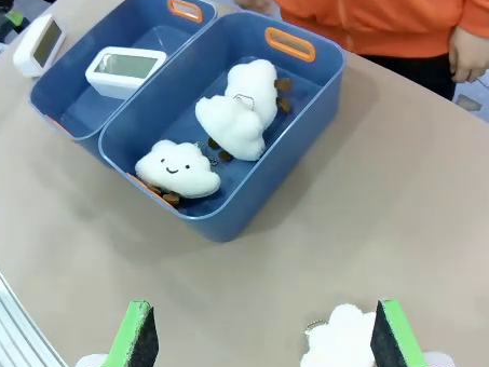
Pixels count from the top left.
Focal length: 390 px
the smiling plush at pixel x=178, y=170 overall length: 10.0 centimeters.
